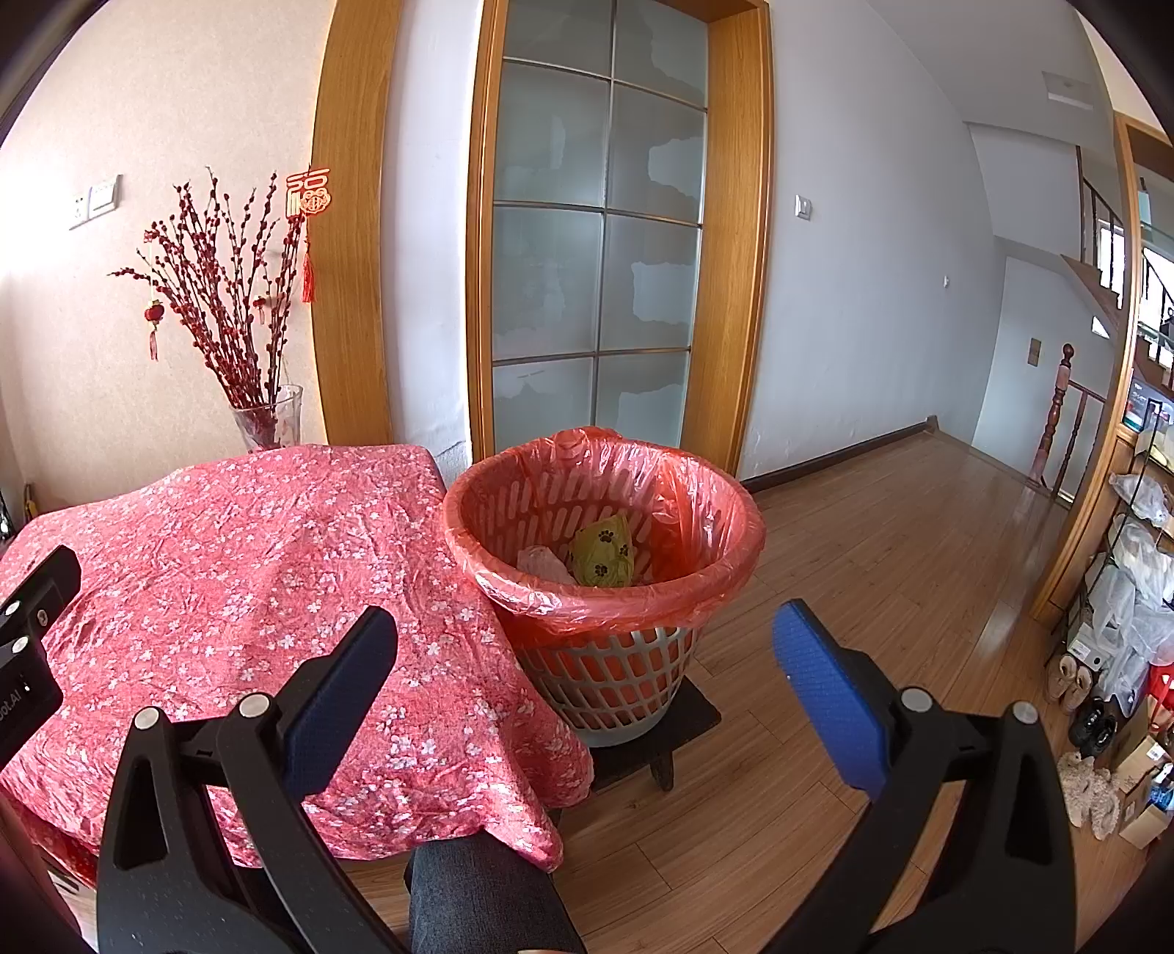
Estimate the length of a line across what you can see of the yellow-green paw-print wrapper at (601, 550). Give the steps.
Physical span ≈ 7.1 cm
Edge pixels: (571, 550), (631, 550)
Span in the image = 631 - 571 = 60 px
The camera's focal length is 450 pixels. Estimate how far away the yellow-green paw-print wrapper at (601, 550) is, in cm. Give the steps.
Depth = focal length × physical span / span in the image = 450 × 7.1 / 60 = 53.2 cm
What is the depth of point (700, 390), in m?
1.74
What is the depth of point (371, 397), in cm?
94.3
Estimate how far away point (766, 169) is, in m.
1.20
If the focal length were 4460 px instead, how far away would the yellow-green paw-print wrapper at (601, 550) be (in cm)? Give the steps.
Depth = focal length × physical span / span in the image = 4460 × 7.1 / 60 = 527.8 cm
